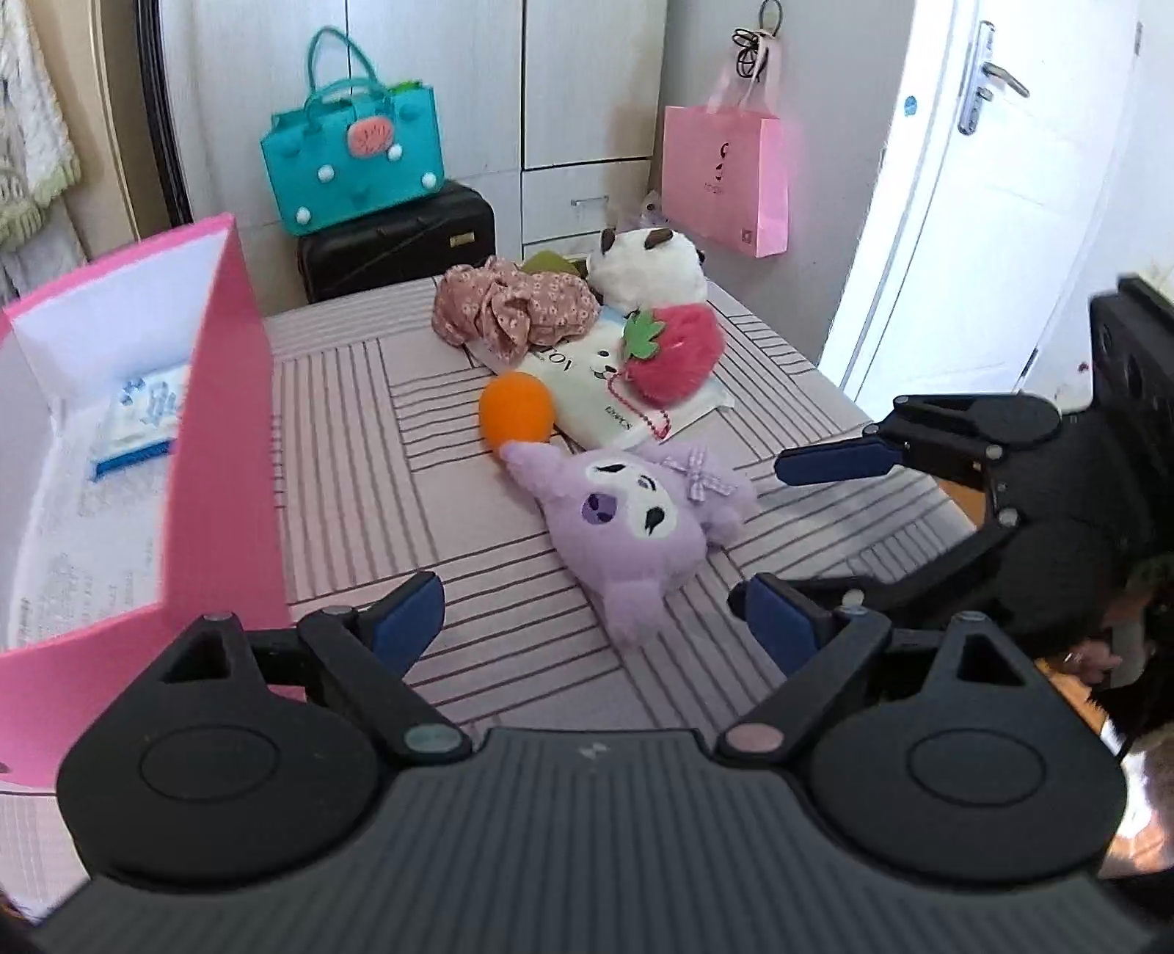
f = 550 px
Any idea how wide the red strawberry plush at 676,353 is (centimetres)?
Maybe 5.4 cm.

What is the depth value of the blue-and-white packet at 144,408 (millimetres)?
Looks like 270 mm.

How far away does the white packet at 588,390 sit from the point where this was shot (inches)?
Approximately 11.9 in.

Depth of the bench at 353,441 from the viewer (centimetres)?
Maybe 28.9 cm.

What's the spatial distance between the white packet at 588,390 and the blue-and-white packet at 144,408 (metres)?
Close to 0.294 m.

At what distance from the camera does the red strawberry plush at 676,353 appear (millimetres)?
The camera is 276 mm from the red strawberry plush at 676,353.

